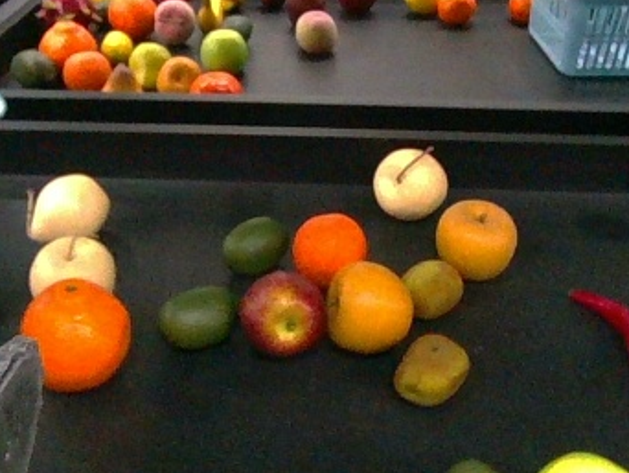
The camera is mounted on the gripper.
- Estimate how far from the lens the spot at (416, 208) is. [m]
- 0.91 m
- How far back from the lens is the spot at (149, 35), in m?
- 1.50 m
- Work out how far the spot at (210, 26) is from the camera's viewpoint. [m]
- 1.48 m
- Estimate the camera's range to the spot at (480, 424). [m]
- 0.65 m
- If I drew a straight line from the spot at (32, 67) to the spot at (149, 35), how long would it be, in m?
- 0.29 m
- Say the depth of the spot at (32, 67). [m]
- 1.29 m
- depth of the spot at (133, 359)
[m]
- 0.71 m
